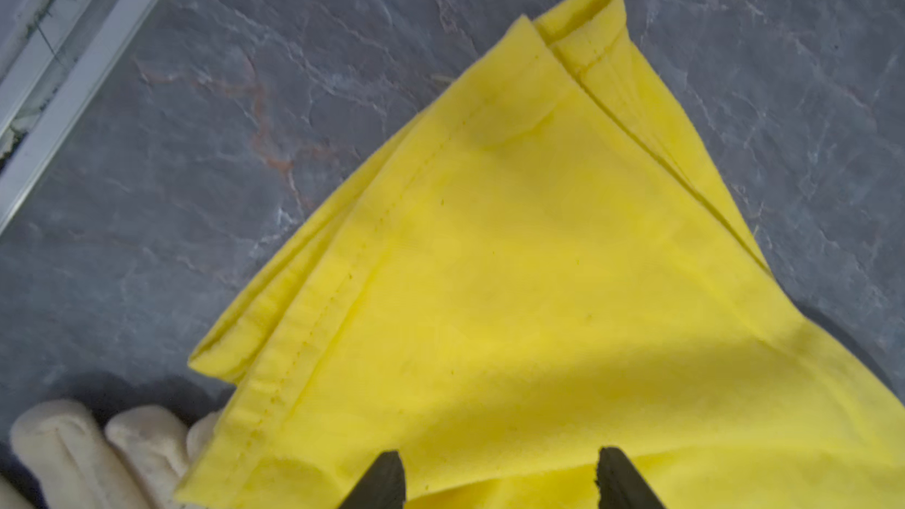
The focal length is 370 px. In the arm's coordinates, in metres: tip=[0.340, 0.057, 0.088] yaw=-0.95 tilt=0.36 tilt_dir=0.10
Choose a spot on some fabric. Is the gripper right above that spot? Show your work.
Fabric: at (526, 302)
Where the gripper would land: (462, 361)
Error right in the picture ~ 0.028 m
Error up in the picture ~ 0.024 m
Picture right, in the arm's axes = (cos(yaw), sin(yaw)) = (cos(-0.95), sin(-0.95)) = (0.582, -0.813)
Picture up, in the arm's axes = (-sin(yaw), cos(yaw)) = (0.813, 0.582)
Move = error right * picture right + error up * picture up = 0.028 * (0.582, -0.813) + 0.024 * (0.813, 0.582) = (0.036, -0.009) m
Target = tip + move = (0.340, 0.057) + (0.036, -0.009) = (0.376, 0.048) m
Distance to move = sqrt(0.036**2 + (-0.009)**2) = 0.037 m
Lined up (within 0.02 m)? 0.037 >= 0.02, so no
